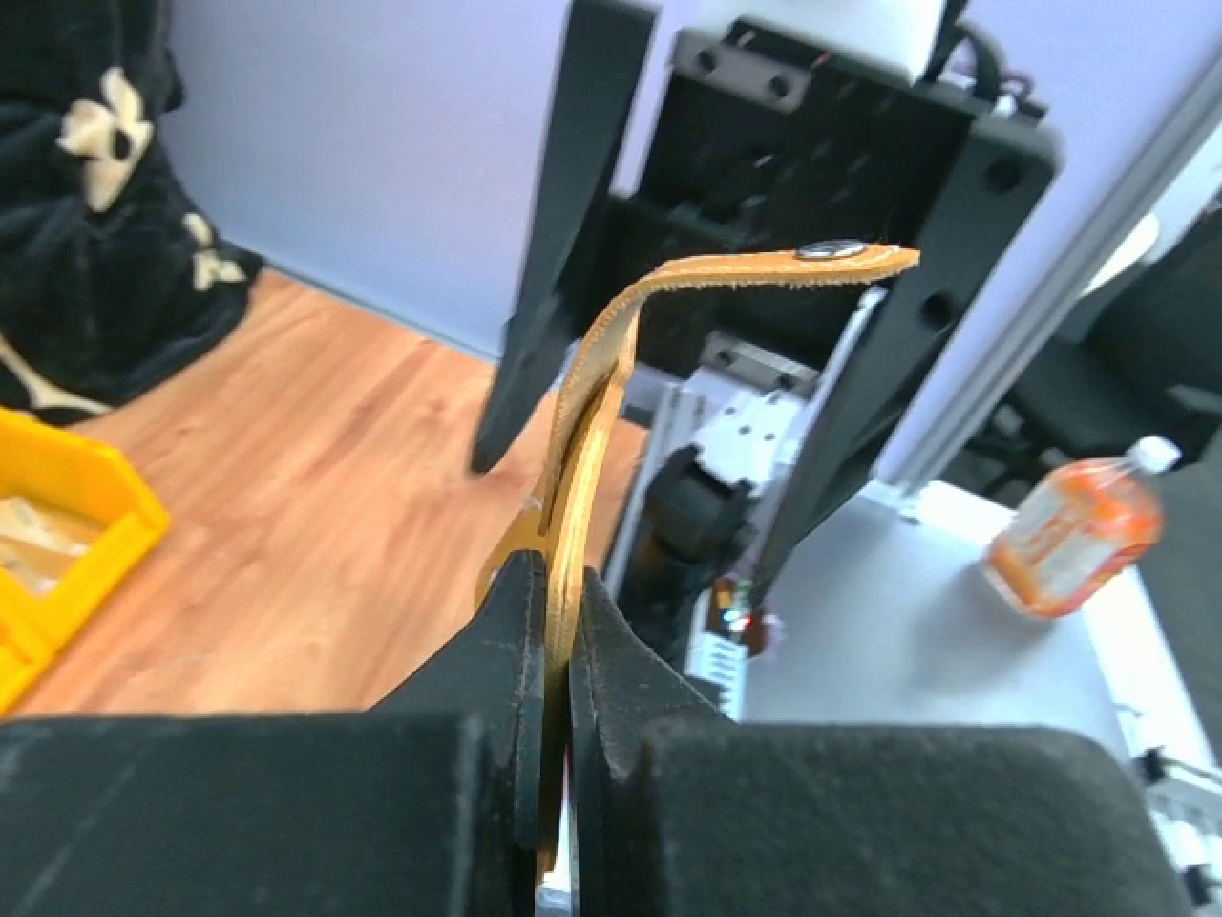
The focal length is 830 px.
If the orange bottle at <1087, 526> is the reference, is the tan leather at <592, 419> closer to the camera or farther away? -> closer
In terms of width, is the orange bottle at <1087, 526> smaller than 7 inches? -> Yes
To be horizontally centred in the wrist-camera photo, does the orange bottle at <1087, 526> need to move right or left? -> left
